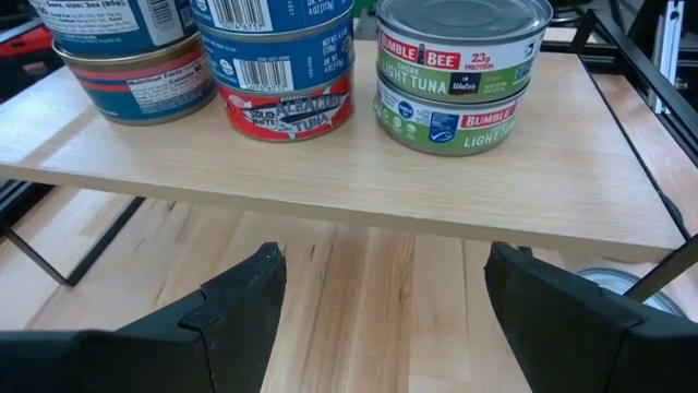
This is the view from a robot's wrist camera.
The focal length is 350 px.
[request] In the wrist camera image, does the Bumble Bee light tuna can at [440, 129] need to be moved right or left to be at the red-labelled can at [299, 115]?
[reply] left
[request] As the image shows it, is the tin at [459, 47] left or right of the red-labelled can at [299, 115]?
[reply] right
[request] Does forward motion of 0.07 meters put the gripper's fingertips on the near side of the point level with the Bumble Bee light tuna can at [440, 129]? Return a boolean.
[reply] True
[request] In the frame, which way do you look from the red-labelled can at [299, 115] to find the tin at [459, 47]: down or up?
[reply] up
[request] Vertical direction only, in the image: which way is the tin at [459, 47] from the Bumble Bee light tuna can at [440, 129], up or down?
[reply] up
